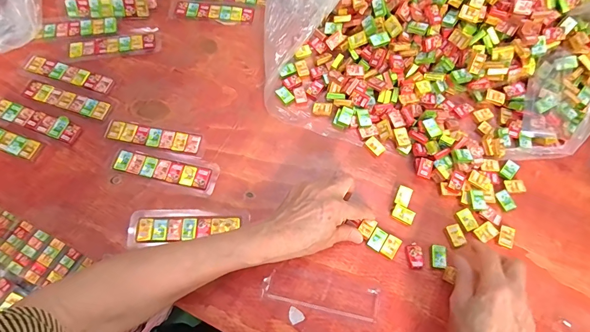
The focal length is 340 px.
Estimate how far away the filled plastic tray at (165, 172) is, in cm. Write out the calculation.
Edges: (117, 154), (215, 182)
True size ~ 12.9 cm
Size in the image = sqrt((215 - 117)**2 + (182 - 154)**2) = 102 px
Depth = focal length * true size / size in the image = 340 * 12.9 / 102 = 43.0 cm
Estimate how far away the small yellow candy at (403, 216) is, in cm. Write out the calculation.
Edges: (392, 209), (413, 219)
True size ~ 2.9 cm
Size in the image = sqrt((413 - 392)**2 + (219 - 209)**2) = 23 px
Depth = focal length * true size / size in the image = 340 * 2.9 / 23 = 42.9 cm
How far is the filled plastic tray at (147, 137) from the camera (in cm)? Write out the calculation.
Edges: (107, 129), (199, 145)
True size ~ 12.2 cm
Size in the image = sqrt((199 - 107)**2 + (145 - 129)**2) = 93 px
Depth = focal length * true size / size in the image = 340 * 12.2 / 93 = 44.6 cm
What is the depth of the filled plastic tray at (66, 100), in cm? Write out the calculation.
Edges: (25, 87), (107, 113)
True size ~ 11.5 cm
Size in the image = sqrt((107 - 25)**2 + (113 - 87)**2) = 86 px
Depth = focal length * true size / size in the image = 340 * 11.5 / 86 = 45.5 cm
